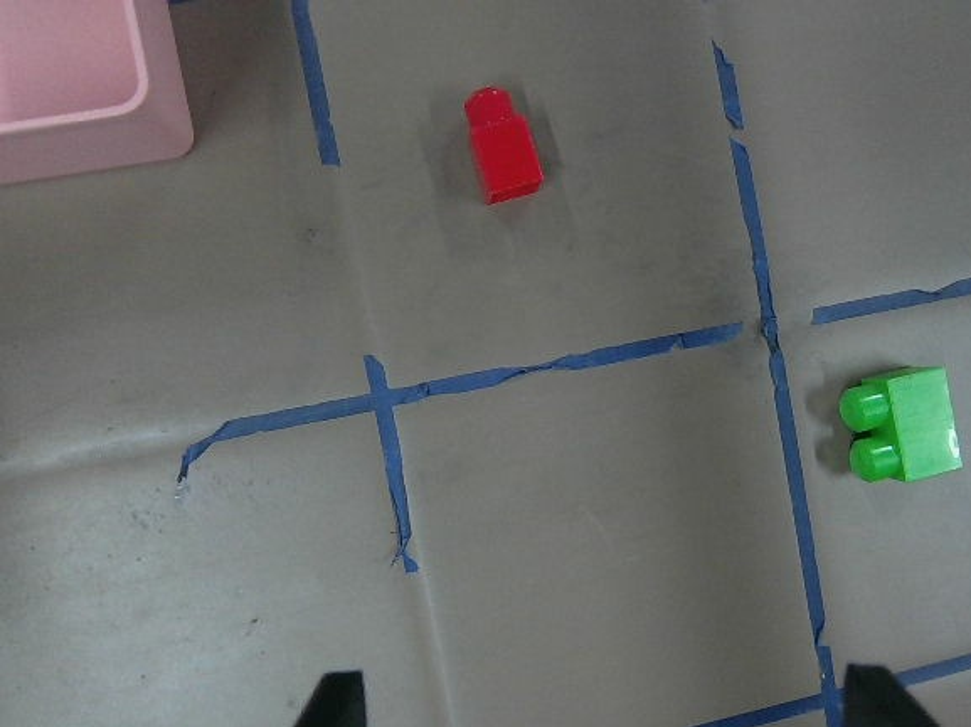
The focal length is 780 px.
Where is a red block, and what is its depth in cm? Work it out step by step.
Location: (502, 143)
Opposite edges: (489, 88), (516, 196)
Size in the image = √((516 − 489)² + (196 − 88)²) = 111 px
Actual size ≈ 6.0 cm
Depth = focal length × actual size ÷ size in the image = 780 × 6.0 ÷ 111 = 42.2 cm
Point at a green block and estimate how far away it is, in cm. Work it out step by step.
Location: (899, 413)
Opposite edges: (889, 373), (908, 480)
Size in the image = √((908 − 889)² + (480 − 373)²) = 109 px
Actual size ≈ 6.4 cm
Depth = focal length × actual size ÷ size in the image = 780 × 6.4 ÷ 109 = 45.8 cm
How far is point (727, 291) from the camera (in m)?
0.477
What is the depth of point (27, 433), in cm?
42.6
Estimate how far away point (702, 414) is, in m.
0.479
